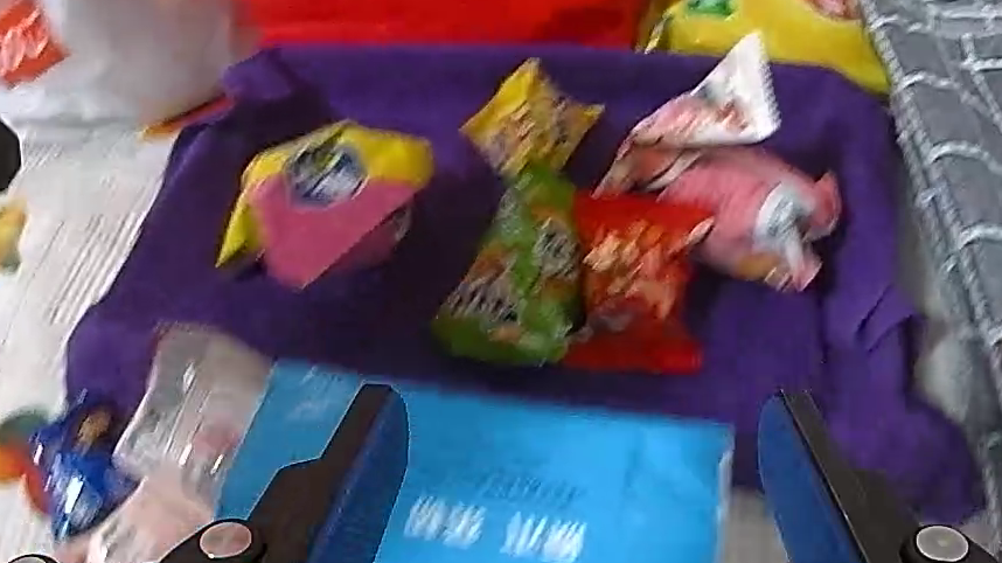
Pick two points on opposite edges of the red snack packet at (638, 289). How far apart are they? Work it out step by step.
Physical size ≈ 6.8 cm
Edge pixels: (633, 370), (644, 197)
Size in the image = √((644 - 633)² + (370 - 197)²) = 173 px
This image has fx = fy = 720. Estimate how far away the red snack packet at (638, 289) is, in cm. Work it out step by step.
Depth = focal length · physical size / size in the image = 720 · 6.8 / 173 = 28.3 cm
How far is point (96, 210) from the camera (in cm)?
36.3
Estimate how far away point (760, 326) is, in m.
0.284
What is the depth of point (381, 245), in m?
0.305
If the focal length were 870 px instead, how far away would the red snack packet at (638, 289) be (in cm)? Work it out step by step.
Depth = focal length · physical size / size in the image = 870 · 6.8 / 173 = 34.2 cm
